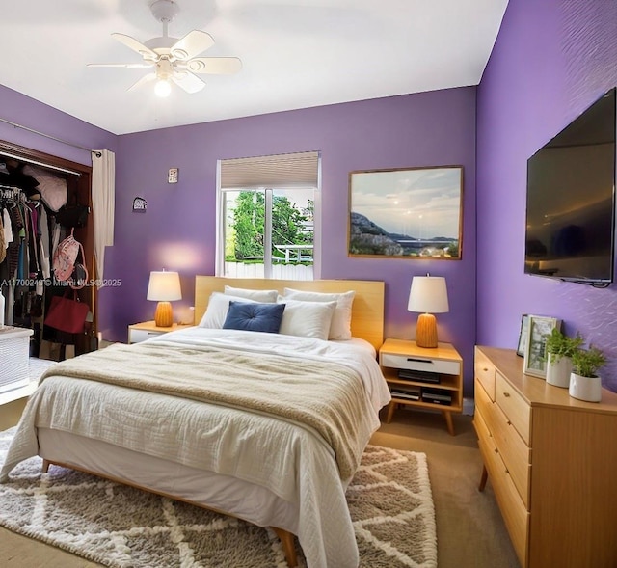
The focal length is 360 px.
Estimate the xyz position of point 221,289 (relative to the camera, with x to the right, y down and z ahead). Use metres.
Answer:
(-0.92, 0.06, 3.77)

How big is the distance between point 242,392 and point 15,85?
3.48 meters

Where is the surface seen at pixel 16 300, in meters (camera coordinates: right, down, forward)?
(-3.22, 0.18, 3.95)

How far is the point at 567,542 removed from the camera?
110cm

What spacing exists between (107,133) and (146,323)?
89.5 inches

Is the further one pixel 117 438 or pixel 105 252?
pixel 105 252

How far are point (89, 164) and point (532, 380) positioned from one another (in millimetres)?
4548

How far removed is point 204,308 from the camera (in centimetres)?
382

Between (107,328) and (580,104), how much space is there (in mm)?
4675

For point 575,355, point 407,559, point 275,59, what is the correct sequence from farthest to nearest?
1. point 275,59
2. point 407,559
3. point 575,355

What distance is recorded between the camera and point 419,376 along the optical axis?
9.21 ft

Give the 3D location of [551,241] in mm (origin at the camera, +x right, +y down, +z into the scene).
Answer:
(1021, -178, 1500)

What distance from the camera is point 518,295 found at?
204 cm

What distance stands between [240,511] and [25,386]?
115 inches

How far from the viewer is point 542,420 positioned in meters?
1.11

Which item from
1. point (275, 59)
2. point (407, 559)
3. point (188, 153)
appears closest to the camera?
point (407, 559)

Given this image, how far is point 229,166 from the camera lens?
151 inches

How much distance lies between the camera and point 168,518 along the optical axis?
1.67 meters

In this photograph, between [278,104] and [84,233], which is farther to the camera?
[84,233]

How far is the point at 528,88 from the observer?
186 centimetres

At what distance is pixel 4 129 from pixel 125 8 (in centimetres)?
191

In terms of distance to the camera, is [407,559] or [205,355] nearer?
[407,559]

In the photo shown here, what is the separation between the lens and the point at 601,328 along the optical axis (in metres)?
1.25
